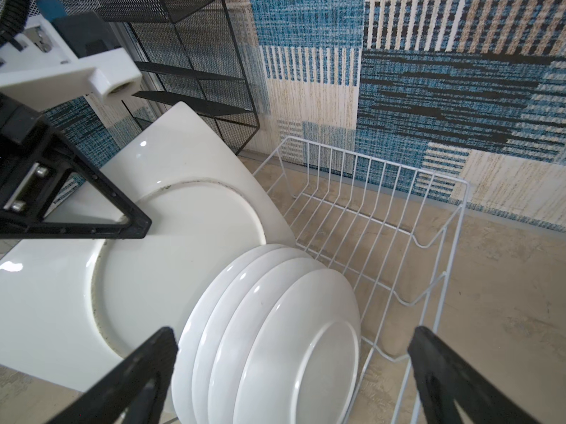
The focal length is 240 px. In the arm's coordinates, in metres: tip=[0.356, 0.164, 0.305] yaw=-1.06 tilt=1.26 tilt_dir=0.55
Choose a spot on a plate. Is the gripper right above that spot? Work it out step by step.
Plate: pixel (301, 364)
Going straight down, the gripper lands at: (315, 411)
Offset right in the picture ≈ -0.008 m
Offset up in the picture ≈ 0.026 m
Picture right, in the arm's axes = (cos(yaw), sin(yaw)) = (cos(-1.06), sin(-1.06)) = (0.489, -0.872)
Picture up, in the arm's axes = (-sin(yaw), cos(yaw)) = (0.872, 0.489)
Move = offset right × picture right + offset up × picture up = -0.008 × (0.489, -0.872) + 0.026 × (0.872, 0.489) = (0.019, 0.020) m
New position = tip + move = (0.356, 0.164) + (0.019, 0.020) = (0.375, 0.184) m
Distance to move = √(0.019² + 0.020²) = 0.028 m
Lined up (within 0.02 m)? 0.028 ≥ 0.02, so no
